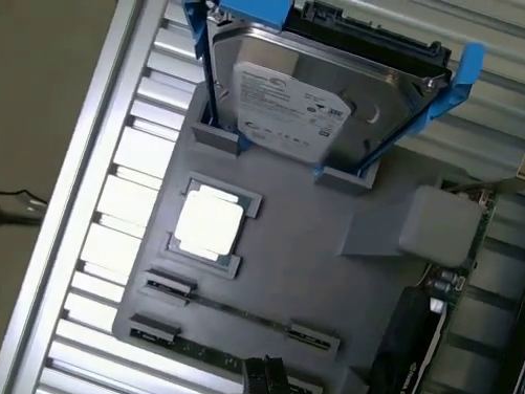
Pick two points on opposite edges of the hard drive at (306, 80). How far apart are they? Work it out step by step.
Physical span ~ 9.6 cm
Opposite edges: (211, 47), (412, 117)
Span in pixels = sqrt((412 - 211)**2 + (117 - 47)**2) = 213 px
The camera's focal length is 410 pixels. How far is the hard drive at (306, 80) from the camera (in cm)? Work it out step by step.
Distance = focal length * physical span / span in pixels = 410 * 9.6 / 213 = 18.5 cm
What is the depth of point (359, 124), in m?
0.208
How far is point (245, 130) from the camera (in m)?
0.276
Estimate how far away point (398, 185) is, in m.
0.305
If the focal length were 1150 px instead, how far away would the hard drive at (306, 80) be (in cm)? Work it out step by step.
Distance = focal length * physical span / span in pixels = 1150 * 9.6 / 213 = 51.8 cm
